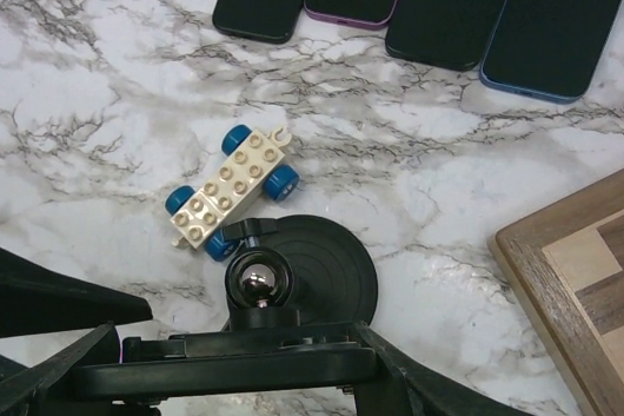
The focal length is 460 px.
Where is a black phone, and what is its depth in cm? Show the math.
Pixel: (256, 14)
Edge pixels: (213, 17), (298, 17)
Size in the image = 298 - 213 = 85 px
Actual size: about 7.1 cm
Depth = focal length * actual size / size in the image = 460 * 7.1 / 85 = 38.4 cm
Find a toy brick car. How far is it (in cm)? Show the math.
Pixel: (253, 170)
Edge pixels: (178, 246), (287, 133)
Size in the image = sqrt((287 - 178)^2 + (246 - 133)^2) = 157 px
Actual size: about 12.2 cm
Depth = focal length * actual size / size in the image = 460 * 12.2 / 157 = 35.7 cm
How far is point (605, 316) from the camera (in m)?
0.281
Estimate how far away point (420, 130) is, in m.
0.341
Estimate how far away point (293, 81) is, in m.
0.367
